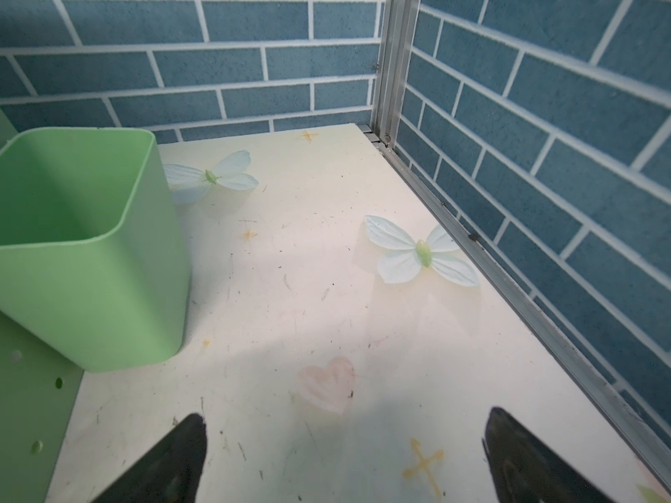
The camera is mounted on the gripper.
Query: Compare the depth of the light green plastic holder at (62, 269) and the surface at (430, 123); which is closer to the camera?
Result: For the light green plastic holder at (62, 269) versus the surface at (430, 123), closer to the camera is the light green plastic holder at (62, 269).
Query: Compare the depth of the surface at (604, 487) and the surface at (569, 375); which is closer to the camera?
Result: For the surface at (604, 487) versus the surface at (569, 375), closer to the camera is the surface at (604, 487).
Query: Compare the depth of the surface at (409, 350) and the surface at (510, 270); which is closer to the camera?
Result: For the surface at (409, 350) versus the surface at (510, 270), closer to the camera is the surface at (409, 350).
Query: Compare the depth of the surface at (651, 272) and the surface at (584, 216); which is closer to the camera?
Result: For the surface at (651, 272) versus the surface at (584, 216), closer to the camera is the surface at (651, 272).
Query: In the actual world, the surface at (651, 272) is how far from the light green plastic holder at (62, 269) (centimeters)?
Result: The vector from the surface at (651, 272) to the light green plastic holder at (62, 269) has a length of 33.6 centimetres.
